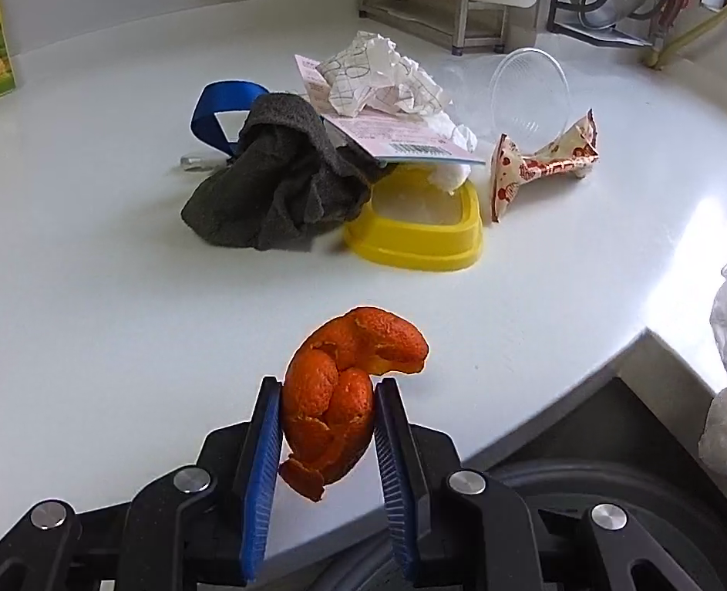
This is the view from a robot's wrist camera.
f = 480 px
pixel (x=425, y=149) or pixel (x=587, y=65) farther away	pixel (x=587, y=65)
Euclidean pixel (x=459, y=578)–pixel (x=425, y=149) (centimeters)	17.1
Euclidean pixel (x=135, y=359)–pixel (x=143, y=79) (centimeters)	36.0
